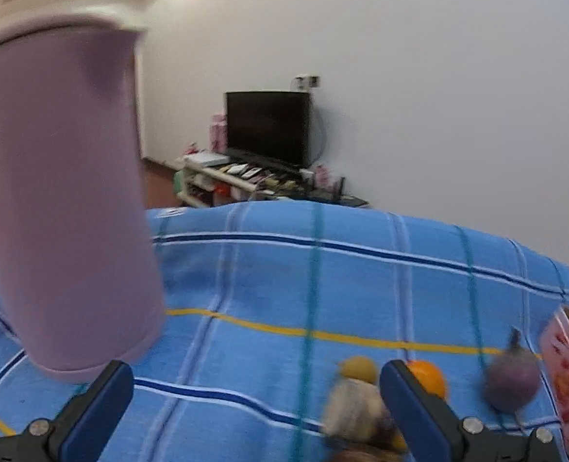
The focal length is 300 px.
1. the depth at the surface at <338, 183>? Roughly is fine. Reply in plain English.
The z-distance from the camera to the surface at <338, 183> is 5 ft.
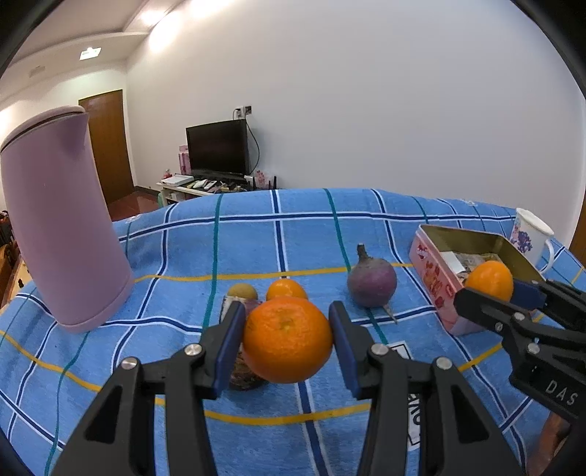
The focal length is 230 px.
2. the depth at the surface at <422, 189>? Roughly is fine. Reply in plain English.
The z-distance from the camera to the surface at <422, 189> is 4 ft.
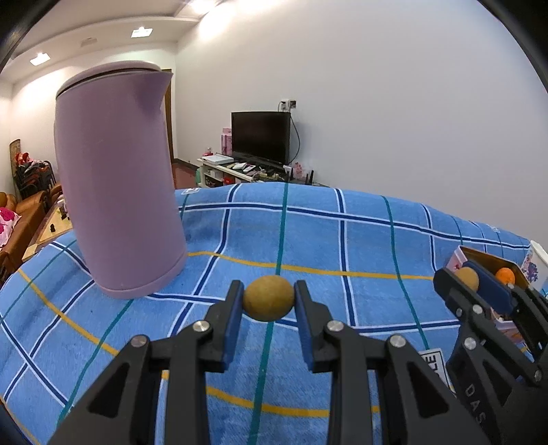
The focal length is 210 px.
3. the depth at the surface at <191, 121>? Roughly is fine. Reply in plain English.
The z-distance from the camera to the surface at <191, 121> is 10 ft.
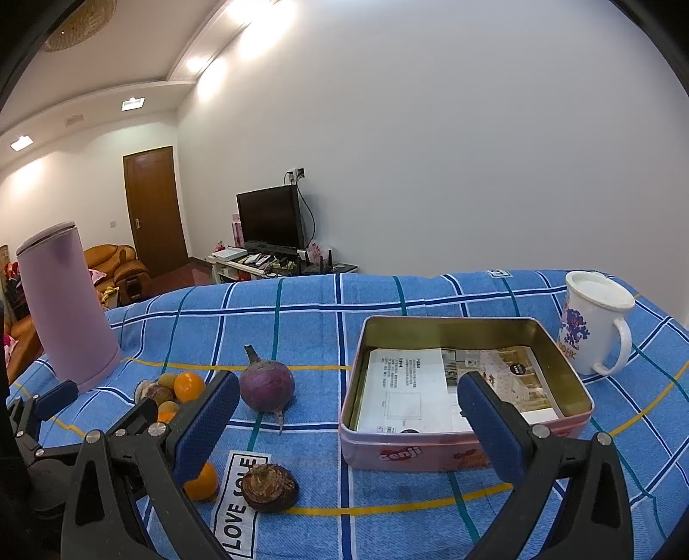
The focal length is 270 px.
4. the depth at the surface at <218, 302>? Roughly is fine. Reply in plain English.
The z-distance from the camera to the surface at <218, 302> is 1 ft.
